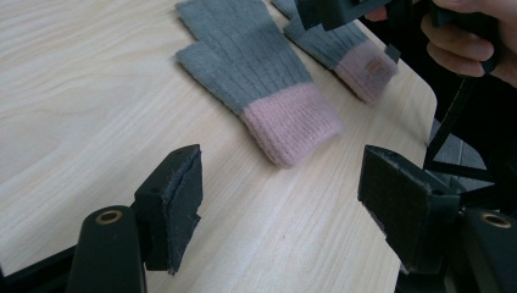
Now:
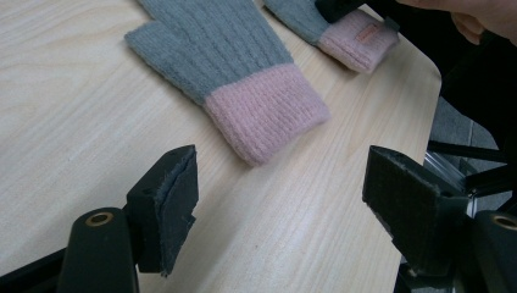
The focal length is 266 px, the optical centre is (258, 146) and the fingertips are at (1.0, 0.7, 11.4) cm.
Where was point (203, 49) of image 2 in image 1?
[239, 67]
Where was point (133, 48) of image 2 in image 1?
[183, 64]
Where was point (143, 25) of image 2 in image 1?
[191, 44]
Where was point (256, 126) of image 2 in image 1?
[286, 134]
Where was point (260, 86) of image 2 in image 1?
[287, 100]
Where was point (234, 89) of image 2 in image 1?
[267, 103]
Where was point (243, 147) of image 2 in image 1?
[275, 151]
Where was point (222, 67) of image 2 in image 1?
[256, 83]
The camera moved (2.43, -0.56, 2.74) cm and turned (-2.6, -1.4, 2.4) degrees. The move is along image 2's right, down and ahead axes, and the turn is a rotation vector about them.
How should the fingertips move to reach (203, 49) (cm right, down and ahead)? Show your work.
Same point in image 1: (239, 67)
Lens distortion: small
Without the rotation = (239, 67) rotated by (2.6, 1.4, -2.4) degrees = (242, 55)
Parallax in x = 242 - 203 = 39 px
Pixels from centre = 242 - 258 = -16 px
Depth = (focal length · move right - pixels from centre · move ahead) / parallax = (266 · 2.43 - (-16) · 2.74) / 39 = (646.38 - (-43.84)) / 39 = 690.22 / 39 = 17.7 cm
Right of the camera = (x - centre x) · depth / focal length = (203 - 258) · 17.7 / 266 = -3.7 cm
Down from the camera = (y - centre y) · depth / focal length = (49 - 146) · 17.7 / 266 = -6.5 cm
Offset = (right, down, depth) - fingertips = (-3.7, -6.5, 17.7) - (1.0, 0.7, 11.4) = (-4.7, -7.2, 6.3) cm
Between the fingers? no
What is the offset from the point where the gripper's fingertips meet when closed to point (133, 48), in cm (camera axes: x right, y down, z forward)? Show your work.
Same point in image 1: (183, 64)
Lens distortion: small
Without the rotation = (183, 64) rotated by (2.6, 1.4, -2.4) degrees = (185, 54)
Parallax in x = 185 - 133 = 52 px
Pixels from centre = 185 - 258 = -73 px
Depth = (focal length · move right - pixels from centre · move ahead) / parallax = (266 · 2.43 - (-73) · 2.74) / 52 = (646.38 - (-200.02)) / 52 = 846.4 / 52 = 16.3 cm
Right of the camera ≈ -7.8 cm
Down from the camera ≈ -6.1 cm
Offset = (right, down, depth) - fingertips = (-7.8, -6.1, 16.3) - (1.0, 0.7, 11.4) = (-8.8, -6.8, 4.9) cm
Between the fingers? no
